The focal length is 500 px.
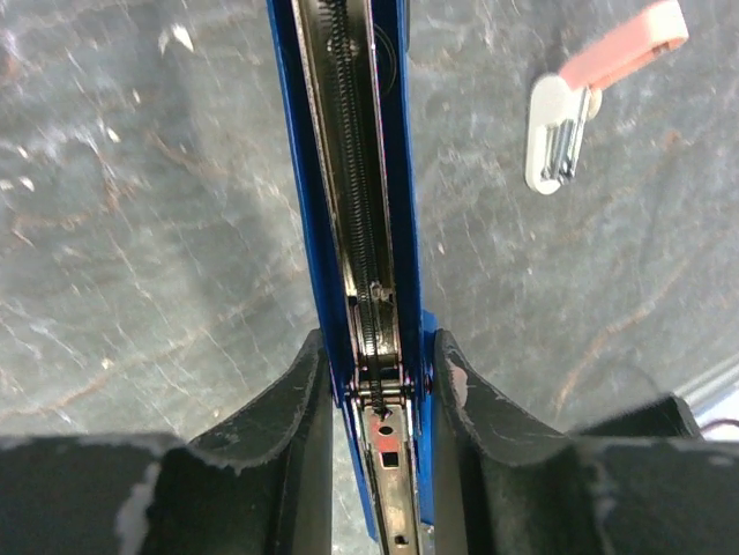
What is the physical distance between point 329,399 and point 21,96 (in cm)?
14.6

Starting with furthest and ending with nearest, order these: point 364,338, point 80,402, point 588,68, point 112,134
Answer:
point 588,68 → point 80,402 → point 112,134 → point 364,338

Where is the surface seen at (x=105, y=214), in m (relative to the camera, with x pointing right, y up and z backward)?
(-0.096, 0.023, -0.185)

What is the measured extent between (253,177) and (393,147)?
4.82 inches

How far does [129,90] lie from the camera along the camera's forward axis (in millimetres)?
175

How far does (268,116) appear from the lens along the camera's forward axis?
0.202 metres

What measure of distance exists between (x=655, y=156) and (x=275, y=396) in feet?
1.163

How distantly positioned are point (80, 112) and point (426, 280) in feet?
0.577

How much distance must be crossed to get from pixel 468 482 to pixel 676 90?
0.371m

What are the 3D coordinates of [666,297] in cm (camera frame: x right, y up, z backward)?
(26.5, -1.8, -43.0)

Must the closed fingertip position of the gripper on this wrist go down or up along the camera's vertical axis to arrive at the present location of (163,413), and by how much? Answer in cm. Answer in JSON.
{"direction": "down", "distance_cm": 4.1}

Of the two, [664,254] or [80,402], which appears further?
[664,254]

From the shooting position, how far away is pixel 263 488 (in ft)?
0.158

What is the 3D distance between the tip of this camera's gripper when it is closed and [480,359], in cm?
19.2

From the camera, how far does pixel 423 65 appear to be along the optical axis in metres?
0.228

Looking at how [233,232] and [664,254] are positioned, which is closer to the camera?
[233,232]

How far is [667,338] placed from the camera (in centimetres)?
46.1

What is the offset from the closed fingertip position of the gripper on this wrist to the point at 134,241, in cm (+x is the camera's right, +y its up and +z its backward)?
(-9.4, 3.3, -4.4)

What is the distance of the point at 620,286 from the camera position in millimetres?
383

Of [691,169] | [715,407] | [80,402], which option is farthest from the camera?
[715,407]

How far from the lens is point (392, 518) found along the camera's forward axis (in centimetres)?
16.2

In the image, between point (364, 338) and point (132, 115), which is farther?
point (132, 115)

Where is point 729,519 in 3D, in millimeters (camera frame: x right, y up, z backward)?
(23, -15, -30)

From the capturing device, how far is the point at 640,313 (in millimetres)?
415

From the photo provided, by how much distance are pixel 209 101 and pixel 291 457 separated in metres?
0.162

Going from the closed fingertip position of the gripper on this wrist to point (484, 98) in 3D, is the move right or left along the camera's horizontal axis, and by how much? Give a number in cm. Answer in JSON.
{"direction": "right", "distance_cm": 5.4}

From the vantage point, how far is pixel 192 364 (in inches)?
8.79
